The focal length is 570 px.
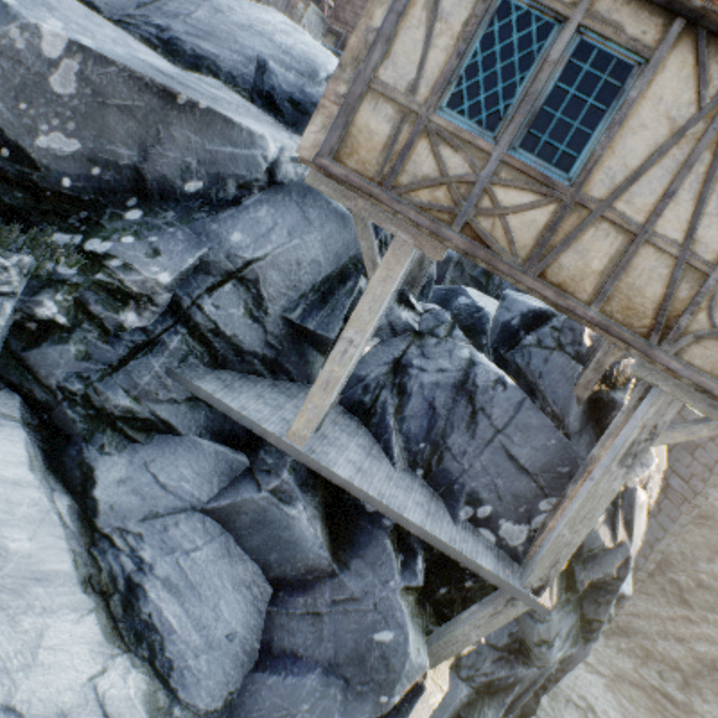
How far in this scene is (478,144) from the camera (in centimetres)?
564

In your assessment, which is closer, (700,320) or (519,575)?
(700,320)

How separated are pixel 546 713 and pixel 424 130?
15.5 meters

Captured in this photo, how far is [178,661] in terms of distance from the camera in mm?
6903

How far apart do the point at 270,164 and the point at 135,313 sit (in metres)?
2.47

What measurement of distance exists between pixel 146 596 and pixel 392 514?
2912 mm

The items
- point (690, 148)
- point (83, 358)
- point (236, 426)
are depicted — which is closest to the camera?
point (690, 148)

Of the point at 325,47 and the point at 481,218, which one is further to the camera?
the point at 325,47

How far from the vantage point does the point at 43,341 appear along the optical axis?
6755 mm

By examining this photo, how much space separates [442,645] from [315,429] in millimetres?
3043

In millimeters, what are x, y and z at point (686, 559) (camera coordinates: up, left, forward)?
(-7606, -12644, 22075)

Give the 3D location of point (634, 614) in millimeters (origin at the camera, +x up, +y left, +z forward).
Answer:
(-8710, -9537, 20040)

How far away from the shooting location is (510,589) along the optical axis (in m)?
6.83

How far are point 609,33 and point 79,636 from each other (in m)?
7.98

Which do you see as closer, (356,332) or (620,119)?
(620,119)

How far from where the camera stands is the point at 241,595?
24.4 feet

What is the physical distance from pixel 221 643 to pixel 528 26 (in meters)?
7.56

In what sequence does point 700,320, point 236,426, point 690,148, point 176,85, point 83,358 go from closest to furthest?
1. point 690,148
2. point 700,320
3. point 176,85
4. point 83,358
5. point 236,426

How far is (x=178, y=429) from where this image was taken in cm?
778

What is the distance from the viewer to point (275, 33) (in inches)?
333

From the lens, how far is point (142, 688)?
6.61 meters

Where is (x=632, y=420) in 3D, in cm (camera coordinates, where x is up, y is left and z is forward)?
(-66, -303, 623)

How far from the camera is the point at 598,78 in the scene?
524 centimetres
